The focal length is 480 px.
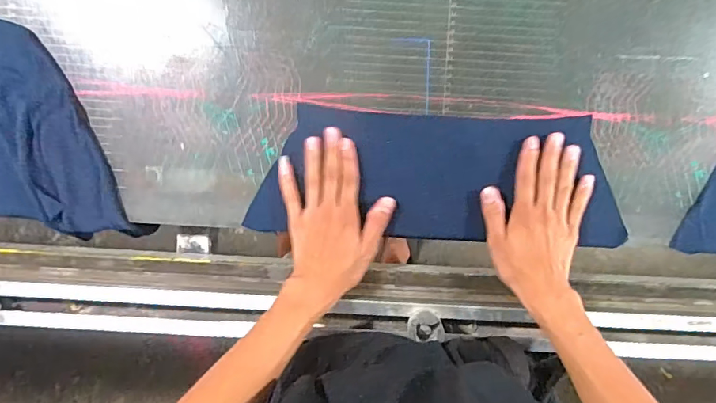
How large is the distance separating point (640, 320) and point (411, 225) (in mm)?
294

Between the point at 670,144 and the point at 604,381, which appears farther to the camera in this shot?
the point at 670,144

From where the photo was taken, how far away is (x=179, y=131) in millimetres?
571

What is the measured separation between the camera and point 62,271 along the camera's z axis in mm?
593

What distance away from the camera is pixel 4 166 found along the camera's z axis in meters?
0.580

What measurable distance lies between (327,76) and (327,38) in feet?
0.145

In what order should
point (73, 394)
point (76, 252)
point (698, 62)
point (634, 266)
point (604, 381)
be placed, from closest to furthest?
1. point (604, 381)
2. point (698, 62)
3. point (76, 252)
4. point (634, 266)
5. point (73, 394)

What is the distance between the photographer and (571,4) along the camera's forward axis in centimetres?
52.5

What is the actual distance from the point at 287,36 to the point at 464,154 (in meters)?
0.247

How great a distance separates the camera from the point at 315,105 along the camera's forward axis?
0.556m

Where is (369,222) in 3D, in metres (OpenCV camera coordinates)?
(0.015, 0.024, 0.546)

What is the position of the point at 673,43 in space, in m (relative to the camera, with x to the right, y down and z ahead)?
(0.365, -0.182, 0.525)

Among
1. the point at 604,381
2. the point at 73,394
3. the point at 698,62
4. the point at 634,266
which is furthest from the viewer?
the point at 73,394

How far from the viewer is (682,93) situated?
0.529 meters

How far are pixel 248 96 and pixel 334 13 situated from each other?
14.0cm

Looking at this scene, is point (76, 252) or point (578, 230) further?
point (76, 252)

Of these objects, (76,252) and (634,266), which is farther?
(634,266)

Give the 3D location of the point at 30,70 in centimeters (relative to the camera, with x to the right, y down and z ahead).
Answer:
(-37.8, -15.3, 57.2)

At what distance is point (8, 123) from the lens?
0.578 metres

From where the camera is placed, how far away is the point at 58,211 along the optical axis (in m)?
0.578

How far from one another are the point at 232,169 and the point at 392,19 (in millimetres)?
256

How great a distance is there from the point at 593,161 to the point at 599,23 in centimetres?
15.8

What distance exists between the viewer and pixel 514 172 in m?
0.541
